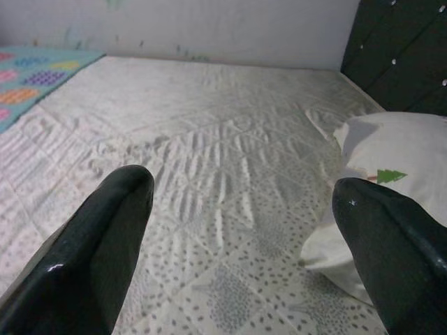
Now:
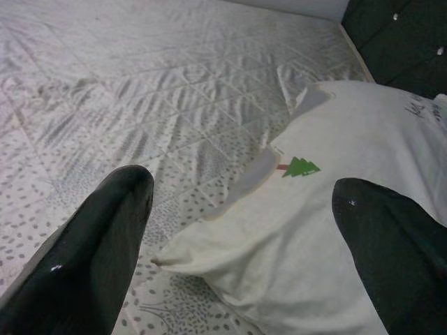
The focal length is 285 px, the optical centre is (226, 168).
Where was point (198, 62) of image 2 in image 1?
[241, 114]
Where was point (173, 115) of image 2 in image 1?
[243, 157]
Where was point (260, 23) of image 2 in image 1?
[276, 79]
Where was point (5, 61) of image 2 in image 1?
[91, 131]
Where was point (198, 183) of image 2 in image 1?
[288, 208]
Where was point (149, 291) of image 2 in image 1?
[290, 294]
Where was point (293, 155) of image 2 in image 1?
[377, 169]
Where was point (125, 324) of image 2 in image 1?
[282, 323]
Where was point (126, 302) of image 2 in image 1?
[276, 305]
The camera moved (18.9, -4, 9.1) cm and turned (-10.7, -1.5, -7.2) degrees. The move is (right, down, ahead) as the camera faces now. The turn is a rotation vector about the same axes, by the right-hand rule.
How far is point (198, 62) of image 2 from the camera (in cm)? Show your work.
Same point in image 1: (241, 114)
Lens distortion: small
Without the rotation = (241, 114) rotated by (10.7, 1.5, 7.2) degrees = (260, 59)
Parallax in x = 260 - 198 = 62 px
Pixels from centre = 260 - 226 = 34 px
Depth = (focal length · move right - pixels from centre · move ahead) / parallax = (285 · 18.9 - 34 · 9.1) / 62 = (5386.5 - 309.4) / 62 = 5077.1 / 62 = 81.9 cm
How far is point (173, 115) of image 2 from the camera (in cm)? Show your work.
Same point in image 1: (243, 157)
Lens distortion: small
Without the rotation = (243, 157) rotated by (10.7, 1.5, 7.2) degrees = (256, 106)
Parallax in x = 256 - 173 = 83 px
Pixels from centre = 256 - 226 = 30 px
Depth = (focal length · move right - pixels from centre · move ahead) / parallax = (285 · 18.9 - 30 · 9.1) / 83 = (5386.5 - 273) / 83 = 5113.5 / 83 = 61.6 cm
